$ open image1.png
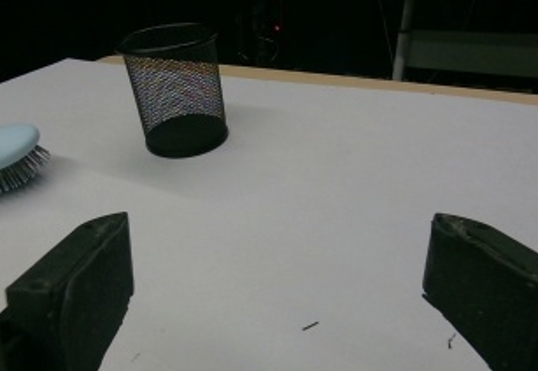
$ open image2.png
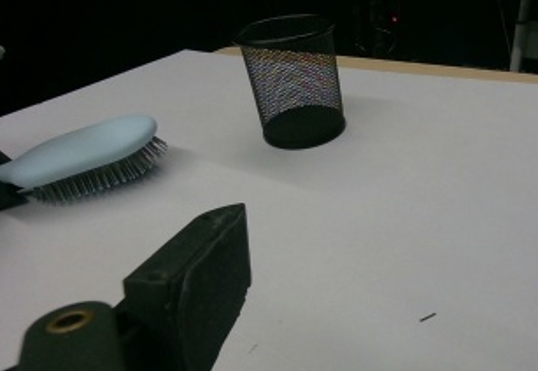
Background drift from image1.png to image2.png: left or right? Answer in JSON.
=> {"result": "right"}
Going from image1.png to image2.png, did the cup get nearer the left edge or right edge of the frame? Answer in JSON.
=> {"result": "right edge"}
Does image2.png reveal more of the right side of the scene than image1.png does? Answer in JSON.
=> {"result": "no"}
